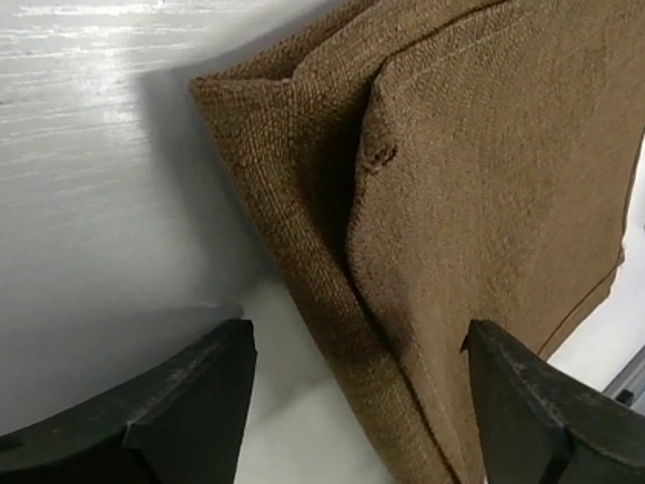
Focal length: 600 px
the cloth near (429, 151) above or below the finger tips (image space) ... Above
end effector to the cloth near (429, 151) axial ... 4 centimetres
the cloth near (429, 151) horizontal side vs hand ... Right
